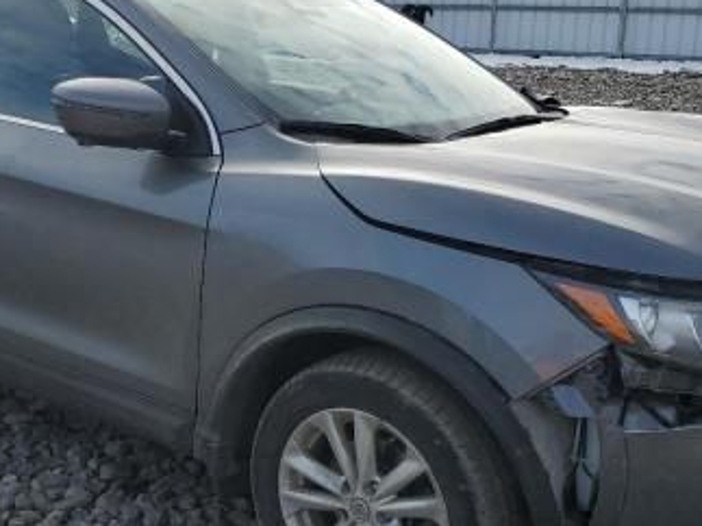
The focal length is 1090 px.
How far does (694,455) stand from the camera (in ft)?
7.63

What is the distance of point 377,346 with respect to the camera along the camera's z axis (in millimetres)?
2623

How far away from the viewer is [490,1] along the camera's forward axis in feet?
78.1

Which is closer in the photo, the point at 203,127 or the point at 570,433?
the point at 570,433

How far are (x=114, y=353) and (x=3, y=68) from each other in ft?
3.30

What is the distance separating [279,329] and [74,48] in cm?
117

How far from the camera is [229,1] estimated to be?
342 centimetres

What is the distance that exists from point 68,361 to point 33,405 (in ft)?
3.62

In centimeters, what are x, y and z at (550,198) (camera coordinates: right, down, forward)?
(46, -15, 253)

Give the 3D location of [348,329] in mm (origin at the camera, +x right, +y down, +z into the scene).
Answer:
(-6, 157, 2566)

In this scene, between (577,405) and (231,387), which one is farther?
(231,387)

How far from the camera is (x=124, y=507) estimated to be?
3.43 meters

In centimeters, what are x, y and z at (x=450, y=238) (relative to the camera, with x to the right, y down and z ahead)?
(23, -6, 249)

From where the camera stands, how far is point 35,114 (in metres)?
3.24

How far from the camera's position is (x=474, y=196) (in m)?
2.54

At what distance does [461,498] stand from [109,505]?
1.43 meters

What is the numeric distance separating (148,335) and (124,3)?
962mm

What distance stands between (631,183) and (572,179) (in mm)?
152

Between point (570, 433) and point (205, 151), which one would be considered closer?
point (570, 433)

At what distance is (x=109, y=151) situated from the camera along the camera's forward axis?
3023mm

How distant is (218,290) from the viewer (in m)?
2.81
